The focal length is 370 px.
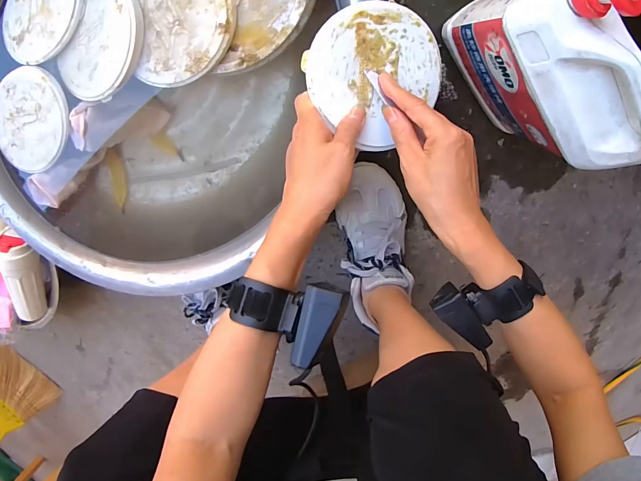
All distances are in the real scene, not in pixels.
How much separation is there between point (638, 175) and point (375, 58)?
0.596m

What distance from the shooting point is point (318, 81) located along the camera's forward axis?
1.019 feet

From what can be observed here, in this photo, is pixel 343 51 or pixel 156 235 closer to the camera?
pixel 343 51

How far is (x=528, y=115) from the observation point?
13.01 inches

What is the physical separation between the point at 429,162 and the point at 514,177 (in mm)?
331

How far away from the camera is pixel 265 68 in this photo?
42.9 centimetres

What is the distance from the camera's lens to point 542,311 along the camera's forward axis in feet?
0.893

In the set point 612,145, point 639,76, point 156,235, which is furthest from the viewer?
point 156,235

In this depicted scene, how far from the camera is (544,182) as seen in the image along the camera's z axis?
1.741 ft

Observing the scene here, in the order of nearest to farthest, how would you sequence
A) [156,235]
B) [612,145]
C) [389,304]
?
1. [612,145]
2. [389,304]
3. [156,235]

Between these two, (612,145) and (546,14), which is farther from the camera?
(612,145)

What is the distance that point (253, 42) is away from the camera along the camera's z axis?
1.123ft

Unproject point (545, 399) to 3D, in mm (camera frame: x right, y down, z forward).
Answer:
(217, 152, 286)

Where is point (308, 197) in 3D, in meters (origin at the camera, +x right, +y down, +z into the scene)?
(-0.009, -0.035, 0.298)

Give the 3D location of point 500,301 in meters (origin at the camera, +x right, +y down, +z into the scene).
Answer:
(0.151, 0.051, 0.283)

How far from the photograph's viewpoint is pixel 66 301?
63.5 centimetres

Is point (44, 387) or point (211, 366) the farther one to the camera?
point (44, 387)

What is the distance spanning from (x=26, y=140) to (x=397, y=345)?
52.4 cm

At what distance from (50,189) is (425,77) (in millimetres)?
486

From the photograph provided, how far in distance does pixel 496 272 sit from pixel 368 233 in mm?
227

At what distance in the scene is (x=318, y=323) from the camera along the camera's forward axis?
0.937 ft

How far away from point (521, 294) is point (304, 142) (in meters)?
0.223

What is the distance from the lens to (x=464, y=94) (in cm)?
46.9
